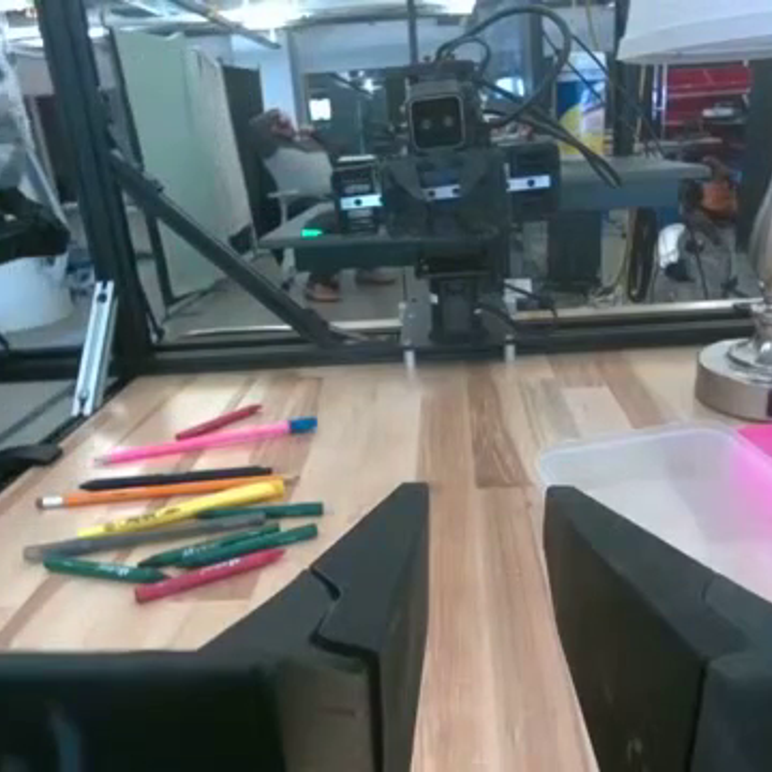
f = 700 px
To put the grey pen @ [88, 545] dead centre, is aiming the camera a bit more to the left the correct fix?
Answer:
Yes.
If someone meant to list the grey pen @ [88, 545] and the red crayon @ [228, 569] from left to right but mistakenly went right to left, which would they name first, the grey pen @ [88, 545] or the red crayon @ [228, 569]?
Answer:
The red crayon.
